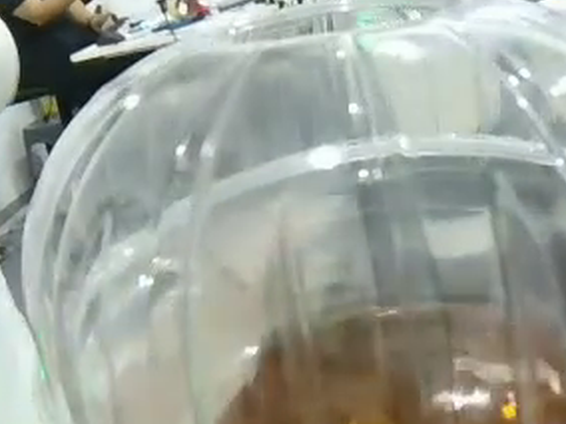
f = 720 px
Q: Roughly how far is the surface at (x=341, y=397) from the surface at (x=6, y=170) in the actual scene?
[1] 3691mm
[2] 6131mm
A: 1
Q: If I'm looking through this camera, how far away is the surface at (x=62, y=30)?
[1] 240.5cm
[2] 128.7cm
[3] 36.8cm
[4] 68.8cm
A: 1
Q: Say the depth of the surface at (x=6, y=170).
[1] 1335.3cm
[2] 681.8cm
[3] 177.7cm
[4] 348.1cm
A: 4
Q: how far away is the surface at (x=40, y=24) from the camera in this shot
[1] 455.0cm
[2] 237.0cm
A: 2
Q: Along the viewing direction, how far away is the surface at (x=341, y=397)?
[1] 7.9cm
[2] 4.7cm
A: 1
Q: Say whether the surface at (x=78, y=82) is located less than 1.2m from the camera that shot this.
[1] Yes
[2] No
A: 2
